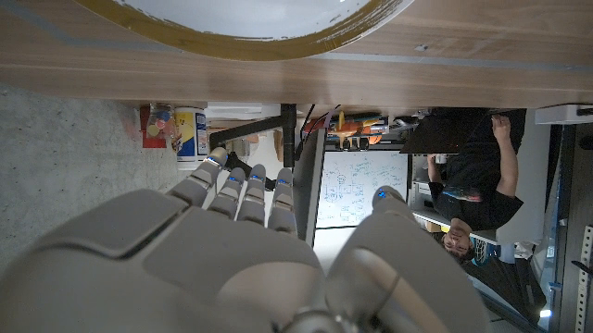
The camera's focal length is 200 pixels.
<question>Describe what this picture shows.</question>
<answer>An upside-down view shows a grey robot hand with its fingers spread near a wooden tabletop holding a round white item with a gold-brown rim, while a person in a dark shirt and a whiteboard with writing appear in the background.</answer>
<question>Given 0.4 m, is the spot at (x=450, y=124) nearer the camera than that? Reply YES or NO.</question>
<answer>NO</answer>
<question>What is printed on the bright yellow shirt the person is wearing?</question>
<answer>The person's shirt is not bright yellow; it is black, with a small design on it.</answer>
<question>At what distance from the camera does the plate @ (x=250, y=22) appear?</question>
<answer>about 0.197 m</answer>
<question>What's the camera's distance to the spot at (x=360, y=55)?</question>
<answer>about 0.273 m</answer>
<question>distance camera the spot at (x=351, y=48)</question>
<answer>about 0.255 m</answer>
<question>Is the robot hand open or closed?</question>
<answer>The robot hand is open, with its fingers extended.</answer>
